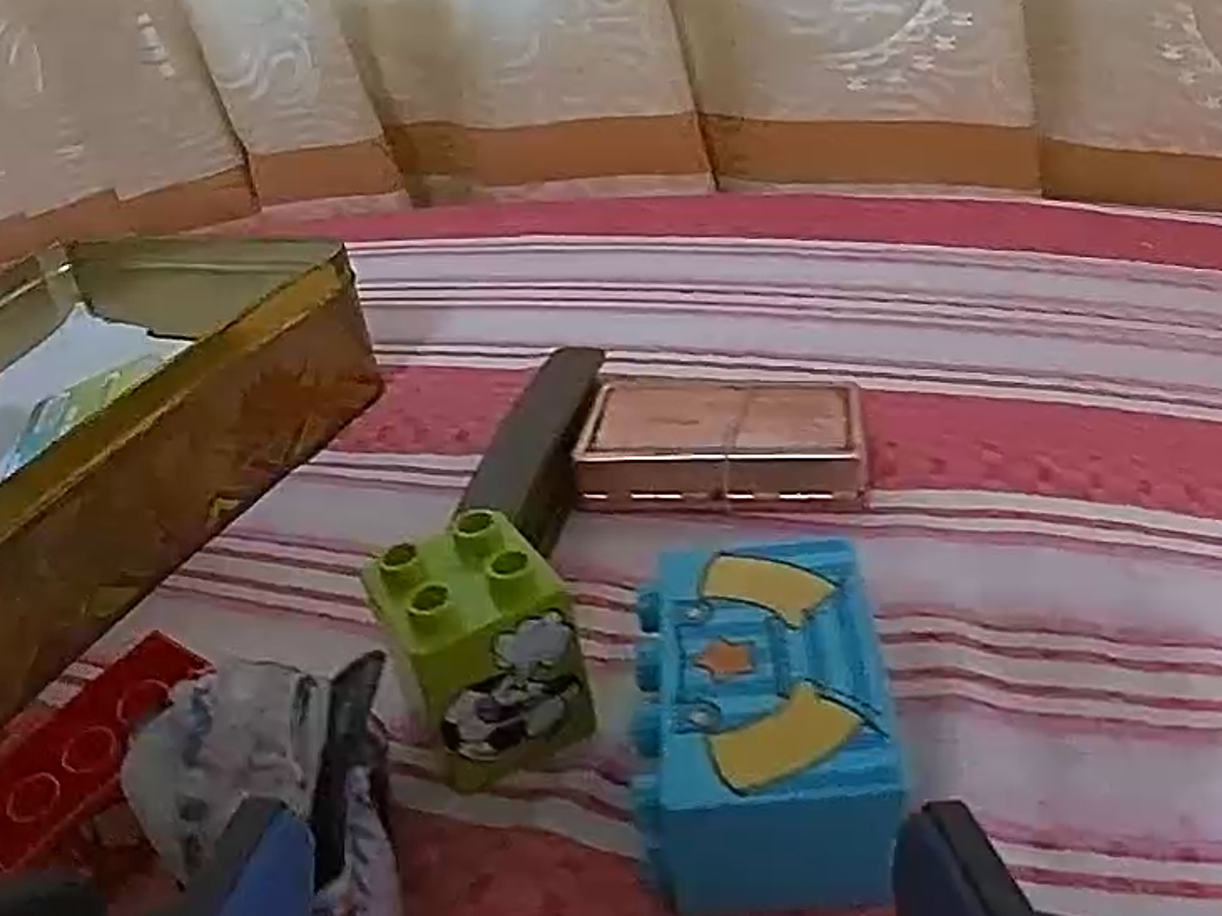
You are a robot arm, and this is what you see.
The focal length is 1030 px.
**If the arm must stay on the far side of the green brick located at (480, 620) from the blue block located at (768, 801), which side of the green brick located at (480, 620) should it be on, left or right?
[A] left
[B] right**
A

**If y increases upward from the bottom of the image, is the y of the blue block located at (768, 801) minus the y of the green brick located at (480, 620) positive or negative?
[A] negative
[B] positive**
A

